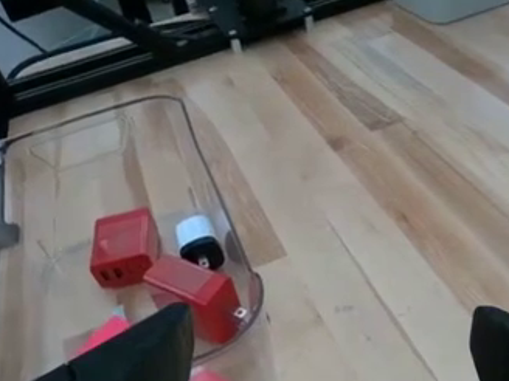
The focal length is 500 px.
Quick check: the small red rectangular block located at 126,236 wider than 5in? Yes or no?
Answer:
No
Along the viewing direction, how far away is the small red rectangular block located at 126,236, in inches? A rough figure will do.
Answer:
15in
